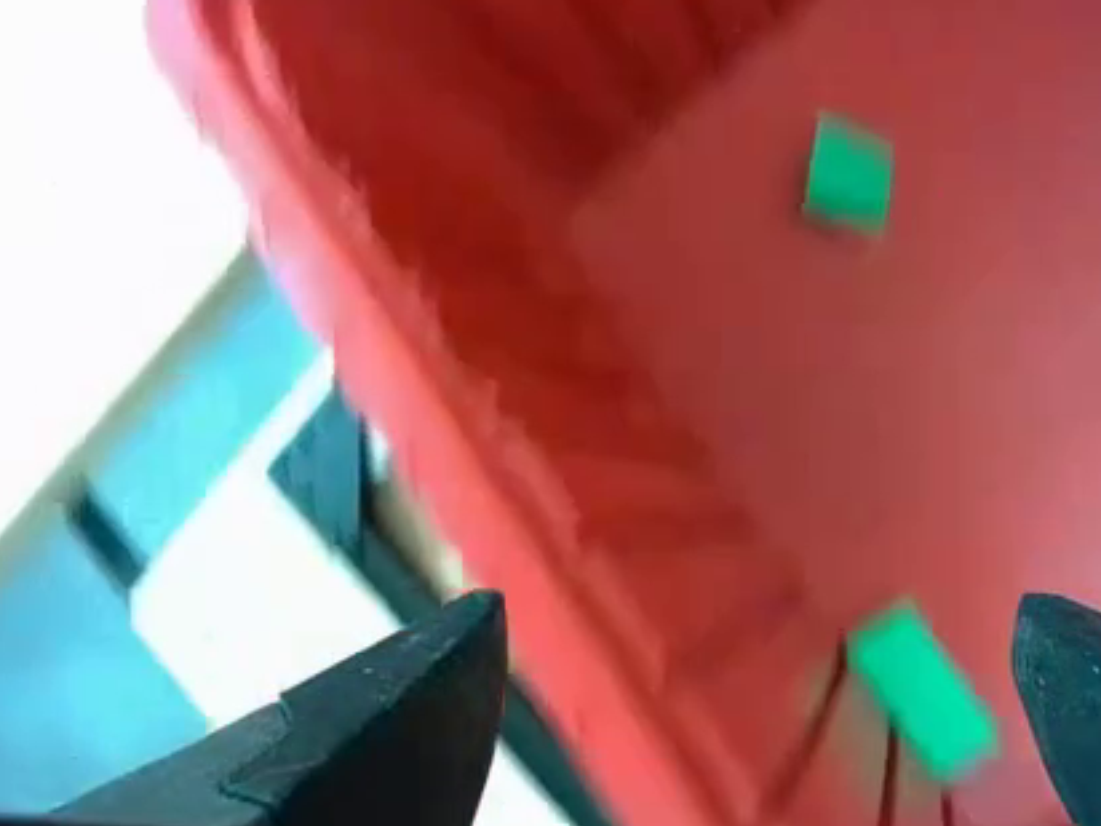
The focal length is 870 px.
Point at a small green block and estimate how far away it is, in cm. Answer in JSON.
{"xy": [851, 164], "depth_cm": 35.7}
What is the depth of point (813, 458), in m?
0.364
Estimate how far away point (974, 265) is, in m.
0.351
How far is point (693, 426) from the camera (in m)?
0.375
